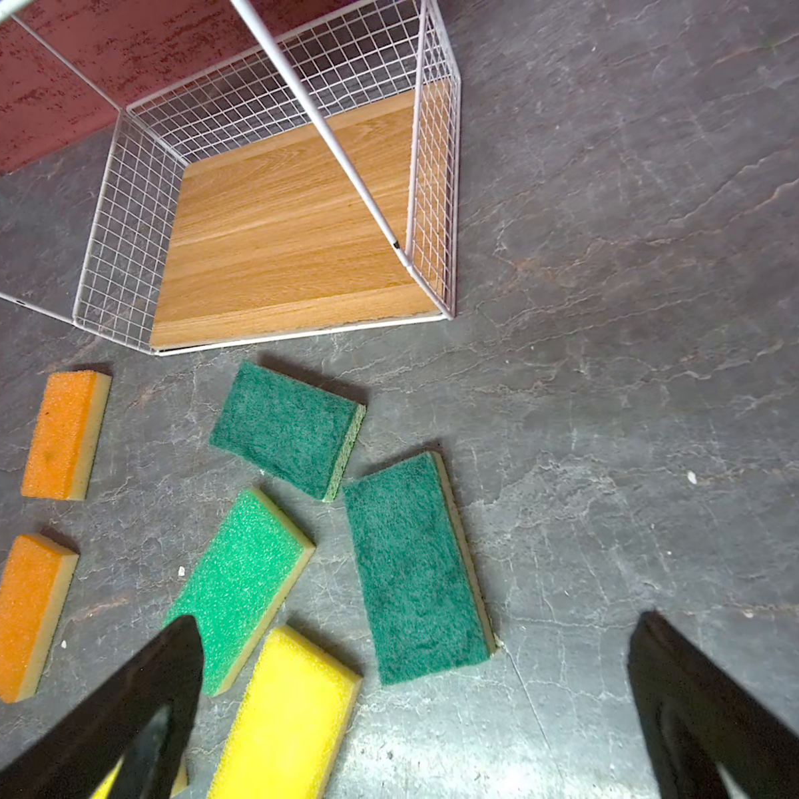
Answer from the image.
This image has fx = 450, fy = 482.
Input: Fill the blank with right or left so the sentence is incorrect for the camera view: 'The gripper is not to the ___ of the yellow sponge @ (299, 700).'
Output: Right
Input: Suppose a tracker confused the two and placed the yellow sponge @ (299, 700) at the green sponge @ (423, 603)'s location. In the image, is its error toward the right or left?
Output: Right
